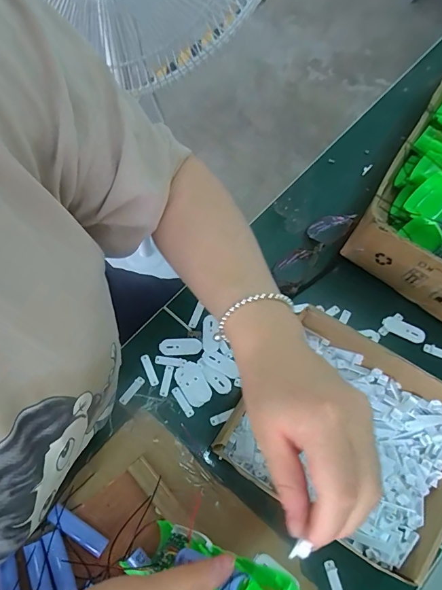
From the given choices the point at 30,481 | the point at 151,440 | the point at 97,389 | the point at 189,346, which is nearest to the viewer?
the point at 30,481

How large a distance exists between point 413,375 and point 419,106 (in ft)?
1.380

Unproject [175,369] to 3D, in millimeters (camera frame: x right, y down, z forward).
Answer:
(-54, 89, 440)

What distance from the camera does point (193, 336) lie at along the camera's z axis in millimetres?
458

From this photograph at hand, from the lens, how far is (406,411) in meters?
0.413

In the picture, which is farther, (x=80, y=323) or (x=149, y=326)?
(x=149, y=326)

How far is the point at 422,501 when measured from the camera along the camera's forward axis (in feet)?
1.228

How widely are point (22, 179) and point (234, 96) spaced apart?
1.682 meters

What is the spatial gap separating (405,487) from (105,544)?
0.996ft

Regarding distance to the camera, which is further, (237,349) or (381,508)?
(381,508)

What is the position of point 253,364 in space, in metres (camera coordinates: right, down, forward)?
(0.022, 0.050, 0.267)

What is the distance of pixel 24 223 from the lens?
0.225 m

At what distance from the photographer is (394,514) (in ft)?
1.195

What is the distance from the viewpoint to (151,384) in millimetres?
431

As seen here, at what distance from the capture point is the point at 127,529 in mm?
352

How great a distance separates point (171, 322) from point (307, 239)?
209 mm

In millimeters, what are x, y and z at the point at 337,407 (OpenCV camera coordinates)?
(61, 61, 206)

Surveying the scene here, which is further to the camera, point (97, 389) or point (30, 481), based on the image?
point (97, 389)

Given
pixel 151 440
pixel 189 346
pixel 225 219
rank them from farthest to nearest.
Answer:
1. pixel 189 346
2. pixel 151 440
3. pixel 225 219

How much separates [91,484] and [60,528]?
0.050 meters

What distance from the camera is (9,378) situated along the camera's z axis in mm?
215

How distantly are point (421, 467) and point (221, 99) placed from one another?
5.546 ft

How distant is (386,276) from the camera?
497mm
